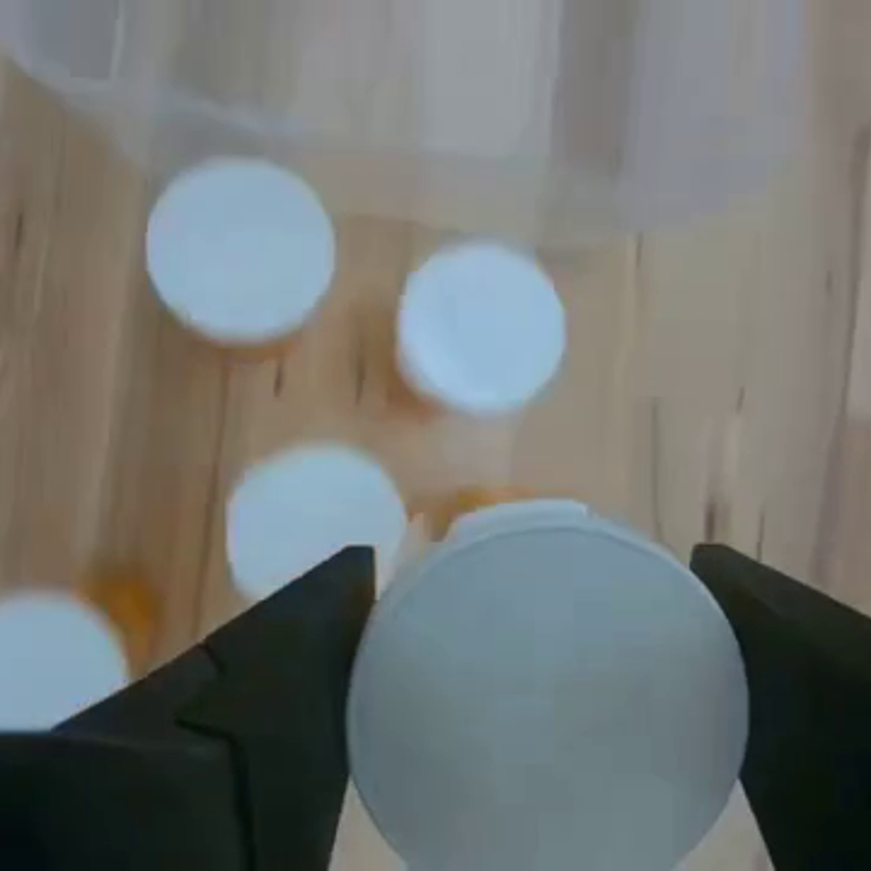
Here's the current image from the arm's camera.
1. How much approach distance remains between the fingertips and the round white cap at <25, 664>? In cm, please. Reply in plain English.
Projected onto the approach axis, the distance from the fingertips to the round white cap at <25, 664> comes to 5cm.
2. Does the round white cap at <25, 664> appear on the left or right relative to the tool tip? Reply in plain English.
Horizontally, the round white cap at <25, 664> is offset from the gripper to the left.
